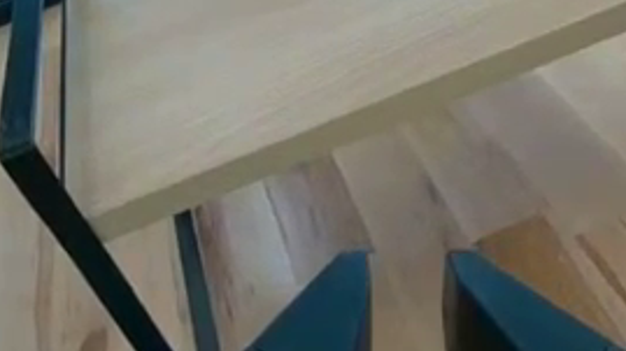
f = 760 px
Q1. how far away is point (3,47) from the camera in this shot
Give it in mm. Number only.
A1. 705

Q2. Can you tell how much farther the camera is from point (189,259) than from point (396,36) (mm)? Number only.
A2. 168

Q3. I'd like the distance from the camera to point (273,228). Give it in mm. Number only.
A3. 423

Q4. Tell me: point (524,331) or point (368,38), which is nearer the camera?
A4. point (524,331)

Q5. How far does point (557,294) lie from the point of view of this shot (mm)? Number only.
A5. 339

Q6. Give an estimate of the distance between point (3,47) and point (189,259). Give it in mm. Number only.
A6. 392

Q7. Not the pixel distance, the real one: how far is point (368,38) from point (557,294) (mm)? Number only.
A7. 157

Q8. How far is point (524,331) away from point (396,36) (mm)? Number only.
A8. 191

